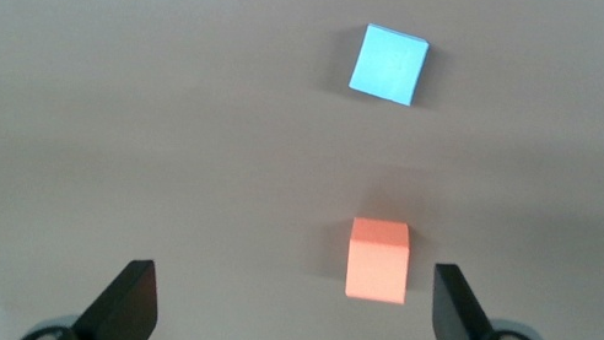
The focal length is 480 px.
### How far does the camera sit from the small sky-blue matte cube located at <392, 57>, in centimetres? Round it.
45 centimetres

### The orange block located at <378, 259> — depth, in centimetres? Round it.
49 centimetres

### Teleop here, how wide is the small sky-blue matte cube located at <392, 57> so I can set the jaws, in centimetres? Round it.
6 centimetres

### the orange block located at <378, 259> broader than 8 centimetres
no

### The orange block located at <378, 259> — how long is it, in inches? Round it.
3 inches

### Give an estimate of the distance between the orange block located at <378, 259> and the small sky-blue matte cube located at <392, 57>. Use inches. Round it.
8 inches

